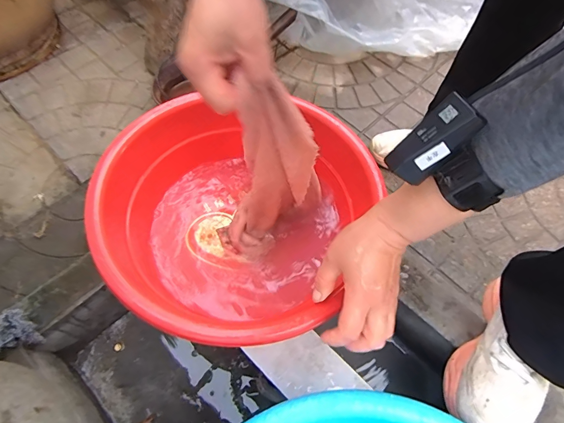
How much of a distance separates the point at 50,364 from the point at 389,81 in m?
0.942

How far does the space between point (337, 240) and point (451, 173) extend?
0.376ft

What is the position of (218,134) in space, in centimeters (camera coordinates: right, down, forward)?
(-9.7, -11.8, 55.2)

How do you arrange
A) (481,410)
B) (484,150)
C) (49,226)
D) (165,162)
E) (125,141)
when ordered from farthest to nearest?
(49,226), (165,162), (125,141), (481,410), (484,150)

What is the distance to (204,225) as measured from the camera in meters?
0.529

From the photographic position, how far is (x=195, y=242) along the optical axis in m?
0.513

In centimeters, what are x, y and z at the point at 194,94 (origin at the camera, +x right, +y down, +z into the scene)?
(-12.3, -16.4, 50.5)

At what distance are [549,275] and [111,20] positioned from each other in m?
1.150

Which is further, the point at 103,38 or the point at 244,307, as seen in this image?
the point at 103,38

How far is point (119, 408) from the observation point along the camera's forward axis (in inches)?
20.82

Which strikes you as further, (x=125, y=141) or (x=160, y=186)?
(x=160, y=186)

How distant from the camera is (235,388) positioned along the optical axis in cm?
55.3

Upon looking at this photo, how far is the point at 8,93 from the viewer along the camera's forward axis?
2.803 feet

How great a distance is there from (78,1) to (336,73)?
78.2 cm

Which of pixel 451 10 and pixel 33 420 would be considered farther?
pixel 451 10

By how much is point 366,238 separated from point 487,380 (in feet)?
0.783

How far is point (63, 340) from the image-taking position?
20.17 inches

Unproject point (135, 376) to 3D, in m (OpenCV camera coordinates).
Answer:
(-0.225, 0.252, 0.551)

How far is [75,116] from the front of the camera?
0.835m

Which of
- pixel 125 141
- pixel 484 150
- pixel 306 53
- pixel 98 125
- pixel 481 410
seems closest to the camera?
pixel 484 150

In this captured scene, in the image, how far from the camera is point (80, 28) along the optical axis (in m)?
0.974

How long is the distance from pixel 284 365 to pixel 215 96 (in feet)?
1.089

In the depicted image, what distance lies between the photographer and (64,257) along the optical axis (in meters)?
0.686
